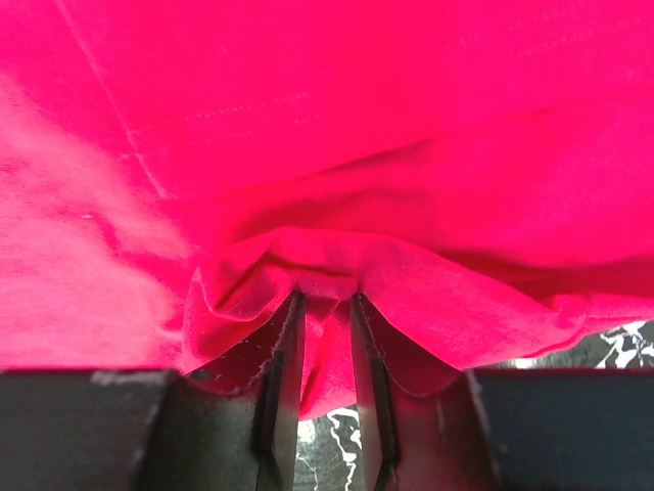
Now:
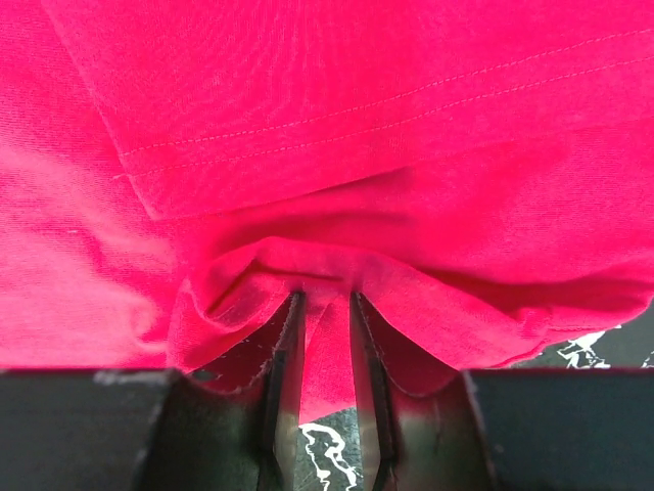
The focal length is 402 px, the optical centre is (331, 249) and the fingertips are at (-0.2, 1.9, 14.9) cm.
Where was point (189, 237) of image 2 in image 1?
[203, 219]
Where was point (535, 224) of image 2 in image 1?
[575, 199]
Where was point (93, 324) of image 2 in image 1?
[113, 309]
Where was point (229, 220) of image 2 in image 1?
[243, 201]
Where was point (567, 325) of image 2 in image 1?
[609, 314]
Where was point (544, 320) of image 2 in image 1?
[581, 309]
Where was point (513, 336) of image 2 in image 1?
[547, 325]
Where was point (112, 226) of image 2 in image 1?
[126, 209]
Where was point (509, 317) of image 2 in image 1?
[542, 306]
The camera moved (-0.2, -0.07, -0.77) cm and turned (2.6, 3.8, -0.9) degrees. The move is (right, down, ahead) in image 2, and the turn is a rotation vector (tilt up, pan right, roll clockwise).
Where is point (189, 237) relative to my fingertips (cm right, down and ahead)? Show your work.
Same point in image 1: (203, 219)
Lens distortion: small
Without the rotation = (203, 219) rotated by (-2.6, -3.8, 0.9) degrees = (174, 235)
Disparity in x = 174 - 189 = -15 px
Pixels from centre = 174 - 331 = -157 px
Depth = (focal length * move right - pixels from centre * move ahead) / disparity = (402 * (-0.2) - (-157) * (-0.77)) / (-15) = (-80.4 - 120.89) / (-15) = -201.29 / (-15) = 13.4 cm
Right of the camera = (x - centre x) * depth / focal length = (189 - 331) * 13.4 / 402 = -4.7 cm
Down from the camera = (y - centre y) * depth / focal length = (237 - 249) * 13.4 / 402 = -0.4 cm
Offset = (right, down, depth) - fingertips = (-4.7, -0.4, 13.4) - (-0.2, 1.9, 14.9) = (-4.5, -2.3, -1.5) cm
Between the fingers? no
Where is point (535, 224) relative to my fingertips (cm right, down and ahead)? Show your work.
Same point in image 1: (575, 199)
Lens distortion: small
Without the rotation = (575, 199) rotated by (-2.6, -3.8, 0.9) degrees = (540, 222)
Disparity in x = 540 - 535 = 5 px, too small to triangulate
Estimated depth ≈ 14.0 cm
Right of the camera = (x - centre x) * depth / focal length = (535 - 331) * 14.0 / 402 = 7.1 cm
Down from the camera = (y - centre y) * depth / focal length = (224 - 249) * 14.0 / 402 = -0.9 cm
Offset = (right, down, depth) - fingertips = (7.1, -0.9, 14.0) - (-0.2, 1.9, 14.9) = (7.3, -2.8, -0.9) cm
Between the fingers? no
